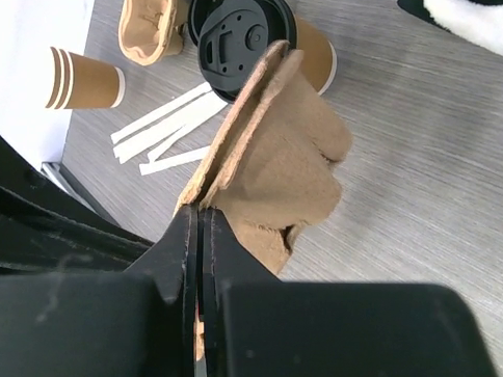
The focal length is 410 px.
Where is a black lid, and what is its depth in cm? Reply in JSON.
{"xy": [253, 19], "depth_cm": 29.5}
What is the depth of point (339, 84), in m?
0.358
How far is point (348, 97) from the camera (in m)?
0.351
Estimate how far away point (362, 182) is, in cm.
34.3
